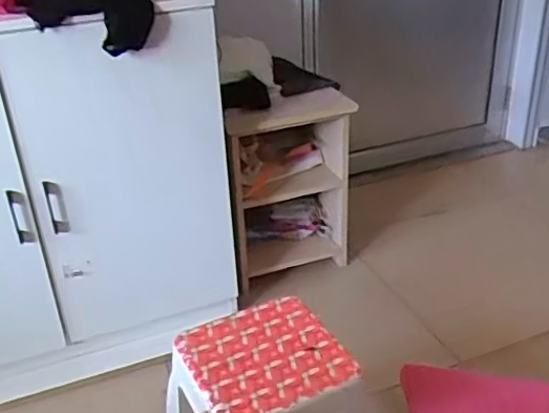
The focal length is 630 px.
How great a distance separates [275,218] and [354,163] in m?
0.600

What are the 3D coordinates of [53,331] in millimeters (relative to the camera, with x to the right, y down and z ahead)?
(-492, 277, 1398)

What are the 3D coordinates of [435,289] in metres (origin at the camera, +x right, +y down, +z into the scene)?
(0.474, 0.245, 1.850)

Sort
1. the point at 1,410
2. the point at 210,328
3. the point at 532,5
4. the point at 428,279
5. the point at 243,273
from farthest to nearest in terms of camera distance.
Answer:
the point at 532,5 → the point at 428,279 → the point at 243,273 → the point at 1,410 → the point at 210,328

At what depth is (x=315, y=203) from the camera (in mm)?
1685

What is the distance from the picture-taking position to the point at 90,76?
116.3 cm

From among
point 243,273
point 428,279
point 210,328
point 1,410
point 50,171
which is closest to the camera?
point 210,328

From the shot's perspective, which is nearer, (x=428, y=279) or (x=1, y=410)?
(x=1, y=410)

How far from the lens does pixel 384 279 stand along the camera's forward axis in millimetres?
1815

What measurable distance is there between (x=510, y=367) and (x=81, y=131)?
1031mm

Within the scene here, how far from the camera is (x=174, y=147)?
4.462ft

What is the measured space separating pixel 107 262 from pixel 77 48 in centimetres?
47.0

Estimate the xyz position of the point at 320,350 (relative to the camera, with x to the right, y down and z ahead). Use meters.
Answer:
(0.074, 0.230, 1.004)

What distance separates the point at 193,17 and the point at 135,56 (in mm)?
137

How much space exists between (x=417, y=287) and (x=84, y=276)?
96.6 centimetres

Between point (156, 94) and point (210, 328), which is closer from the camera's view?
point (210, 328)

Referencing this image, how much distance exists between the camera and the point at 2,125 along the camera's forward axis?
1152 millimetres

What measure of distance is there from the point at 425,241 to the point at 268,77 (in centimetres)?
74.5

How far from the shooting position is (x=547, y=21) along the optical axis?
2102mm

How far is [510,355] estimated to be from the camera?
4.558ft

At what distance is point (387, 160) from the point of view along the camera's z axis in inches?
87.67

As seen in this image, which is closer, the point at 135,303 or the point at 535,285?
the point at 135,303

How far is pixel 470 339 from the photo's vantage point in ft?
5.954
